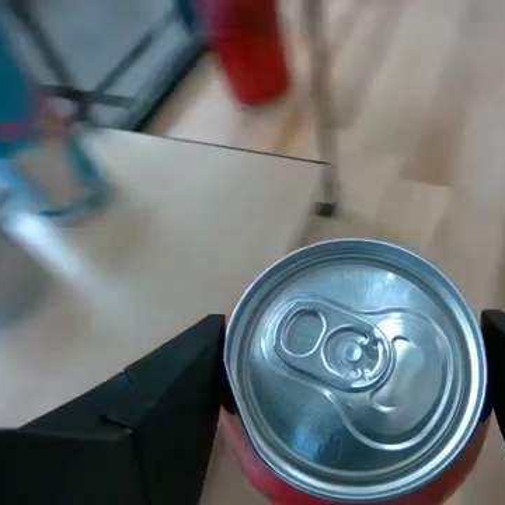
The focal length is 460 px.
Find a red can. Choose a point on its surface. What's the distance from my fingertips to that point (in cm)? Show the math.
Where the fingertips would meet: at (353, 336), depth ~ 11.0 cm
Red can: at (357, 357), depth ~ 9.5 cm
Ahead = object depth - fingertip depth = 9.5 - 11.0 = -1.5 cm
Right of the fingertips ~ -0.1 cm
Down from the fingertips ~ 0.2 cm
Total distance = sqrt(ahead**2 + right**2 + down**2) = sqrt((-1.5)**2 + (-0.1)**2 + 0.2**2) = 1.5 cm
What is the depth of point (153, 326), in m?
0.250
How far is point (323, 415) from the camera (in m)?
0.090
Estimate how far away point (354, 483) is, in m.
0.084
